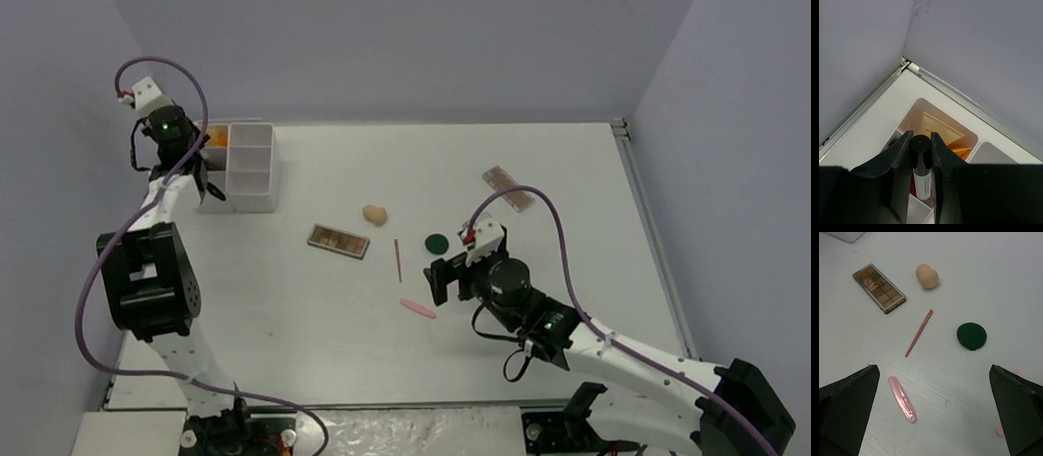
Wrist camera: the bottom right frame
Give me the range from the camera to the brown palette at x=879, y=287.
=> About 38 cm.
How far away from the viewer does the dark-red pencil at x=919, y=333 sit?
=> 33 cm, roughly.
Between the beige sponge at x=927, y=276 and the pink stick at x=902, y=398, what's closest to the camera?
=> The pink stick is closer to the camera.
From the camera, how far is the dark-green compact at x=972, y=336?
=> It's about 32 cm away.
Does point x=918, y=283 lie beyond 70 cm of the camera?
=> No.
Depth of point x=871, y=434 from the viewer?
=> I'd say 27 cm.
